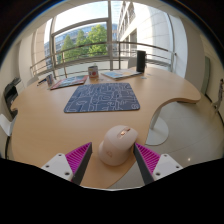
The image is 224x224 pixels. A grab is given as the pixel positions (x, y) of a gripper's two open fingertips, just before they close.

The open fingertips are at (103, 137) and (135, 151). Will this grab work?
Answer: Yes

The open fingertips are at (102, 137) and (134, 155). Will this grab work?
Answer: Yes

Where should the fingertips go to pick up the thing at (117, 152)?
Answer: [[102, 138], [134, 152]]

